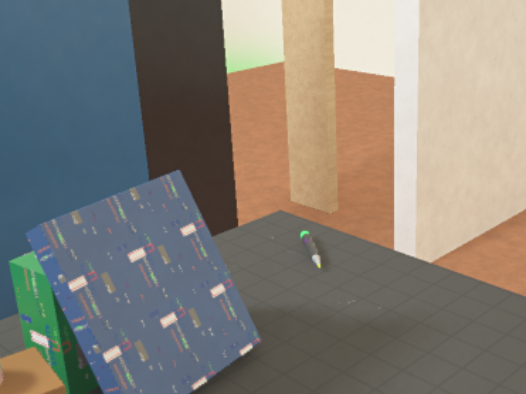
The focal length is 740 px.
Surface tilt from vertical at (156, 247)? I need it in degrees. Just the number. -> 29
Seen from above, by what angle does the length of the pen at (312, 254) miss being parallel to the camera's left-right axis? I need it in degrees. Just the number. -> 83
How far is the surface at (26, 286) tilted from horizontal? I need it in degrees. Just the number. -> 90
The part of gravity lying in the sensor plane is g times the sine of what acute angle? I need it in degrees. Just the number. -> 69
